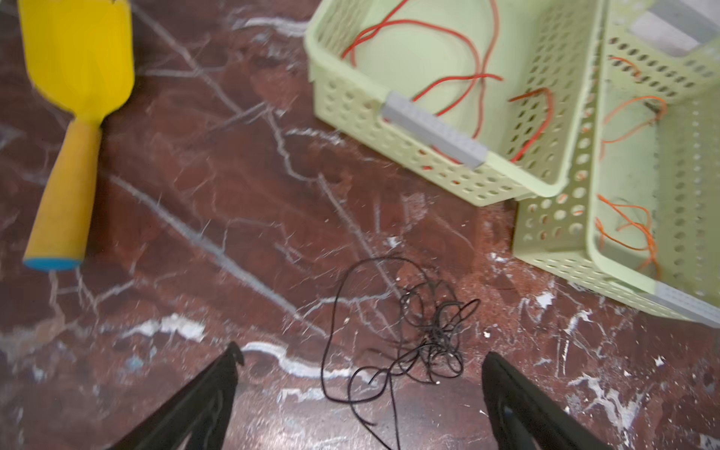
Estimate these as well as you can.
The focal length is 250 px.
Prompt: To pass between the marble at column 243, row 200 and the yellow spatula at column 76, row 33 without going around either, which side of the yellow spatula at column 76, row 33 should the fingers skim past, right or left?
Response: right

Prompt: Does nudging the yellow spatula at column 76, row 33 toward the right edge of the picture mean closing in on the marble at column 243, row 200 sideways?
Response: yes

